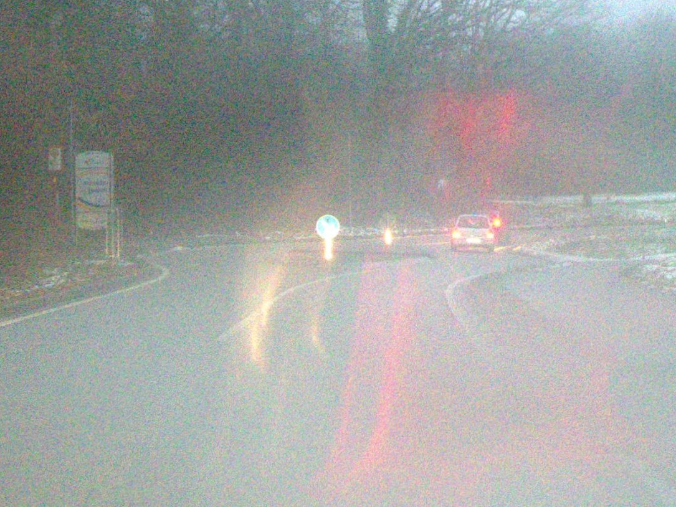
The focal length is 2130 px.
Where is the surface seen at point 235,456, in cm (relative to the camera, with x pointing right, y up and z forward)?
(-62, -122, 1298)

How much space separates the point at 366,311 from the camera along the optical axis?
54.8m

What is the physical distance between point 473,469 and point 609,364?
8113mm

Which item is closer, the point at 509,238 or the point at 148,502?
the point at 148,502

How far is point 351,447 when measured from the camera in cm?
1352

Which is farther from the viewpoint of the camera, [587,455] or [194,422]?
[194,422]

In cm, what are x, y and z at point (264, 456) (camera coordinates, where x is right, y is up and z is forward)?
(-45, -124, 1317)

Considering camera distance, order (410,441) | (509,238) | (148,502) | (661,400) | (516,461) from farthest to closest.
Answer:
(509,238), (661,400), (410,441), (516,461), (148,502)

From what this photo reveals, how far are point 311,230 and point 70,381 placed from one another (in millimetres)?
36215

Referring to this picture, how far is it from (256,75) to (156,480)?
4692 centimetres

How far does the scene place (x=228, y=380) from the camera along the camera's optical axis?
62.2ft

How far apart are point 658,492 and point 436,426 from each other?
139 inches

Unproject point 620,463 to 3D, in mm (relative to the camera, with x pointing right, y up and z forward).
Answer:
(1668, -1227, 12585)

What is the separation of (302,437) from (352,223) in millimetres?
40719

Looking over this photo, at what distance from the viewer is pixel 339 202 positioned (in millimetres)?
54744

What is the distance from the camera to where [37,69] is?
137 feet

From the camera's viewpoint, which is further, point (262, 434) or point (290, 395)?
point (290, 395)

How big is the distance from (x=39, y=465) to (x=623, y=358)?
9734 mm

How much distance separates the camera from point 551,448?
13.6 metres

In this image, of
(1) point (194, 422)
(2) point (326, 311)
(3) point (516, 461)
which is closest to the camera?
(3) point (516, 461)

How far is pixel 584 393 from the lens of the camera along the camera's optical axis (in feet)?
61.2

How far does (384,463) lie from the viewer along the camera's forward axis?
12797 mm

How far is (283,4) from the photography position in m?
59.3
